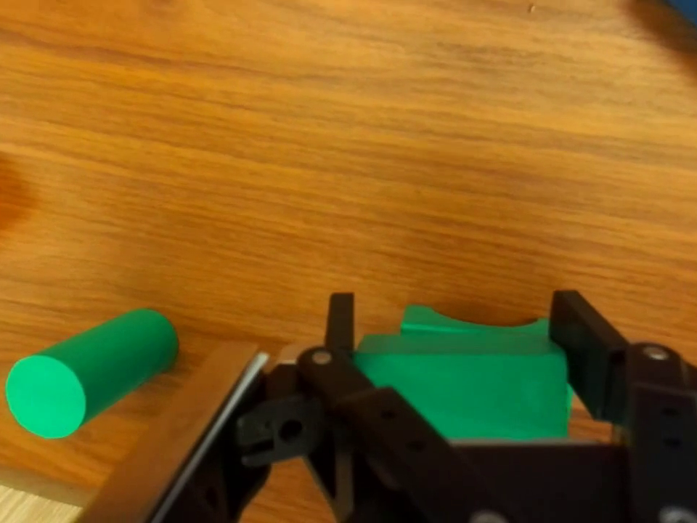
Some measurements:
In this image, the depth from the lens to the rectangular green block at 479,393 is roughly 14.5 cm.
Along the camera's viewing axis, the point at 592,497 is 8.1 cm out.
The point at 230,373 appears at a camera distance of 11.2 cm.
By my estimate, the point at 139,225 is 24.3 cm from the camera.
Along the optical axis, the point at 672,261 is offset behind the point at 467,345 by 4.6 cm.
